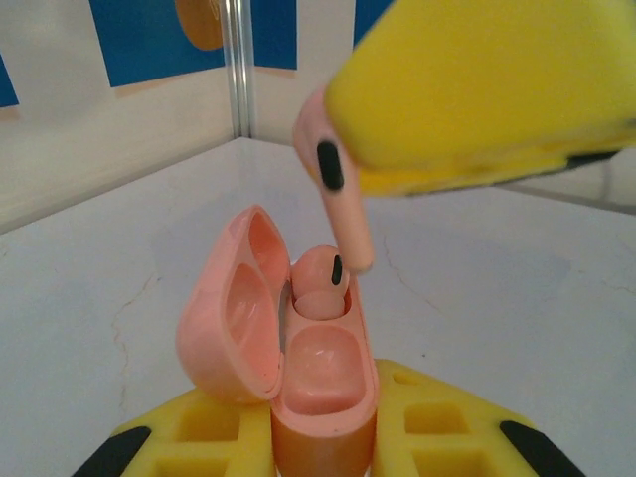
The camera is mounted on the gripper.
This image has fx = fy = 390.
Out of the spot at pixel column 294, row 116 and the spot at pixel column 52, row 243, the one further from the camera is the spot at pixel column 294, row 116.
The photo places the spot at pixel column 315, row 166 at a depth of 0.063 m.
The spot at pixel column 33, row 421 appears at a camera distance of 0.253 m.
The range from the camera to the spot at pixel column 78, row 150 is 0.537 m.
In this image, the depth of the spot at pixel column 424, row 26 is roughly 0.049 m.
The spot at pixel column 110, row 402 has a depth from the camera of 0.265 m.
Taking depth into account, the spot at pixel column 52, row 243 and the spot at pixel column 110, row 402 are 0.254 m apart.
